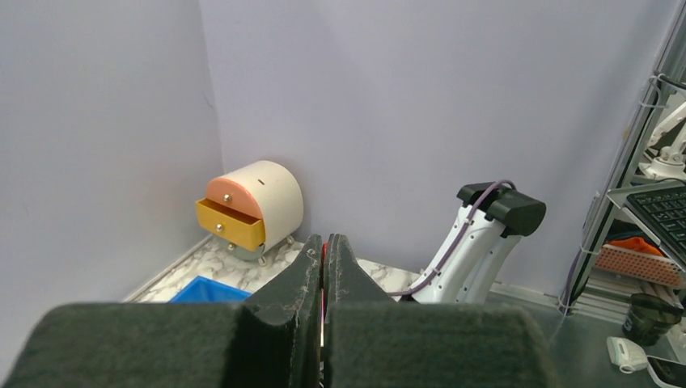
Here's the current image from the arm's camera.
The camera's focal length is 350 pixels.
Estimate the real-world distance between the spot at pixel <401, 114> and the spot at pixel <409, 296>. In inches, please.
about 17.8 inches

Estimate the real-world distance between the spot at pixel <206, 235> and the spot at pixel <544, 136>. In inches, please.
about 38.6 inches

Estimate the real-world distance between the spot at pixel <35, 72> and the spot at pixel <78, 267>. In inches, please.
about 15.7 inches

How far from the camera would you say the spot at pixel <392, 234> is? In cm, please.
about 101.6 centimetres

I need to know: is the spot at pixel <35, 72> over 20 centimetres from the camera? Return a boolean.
true

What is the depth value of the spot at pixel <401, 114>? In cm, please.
about 85.0 centimetres

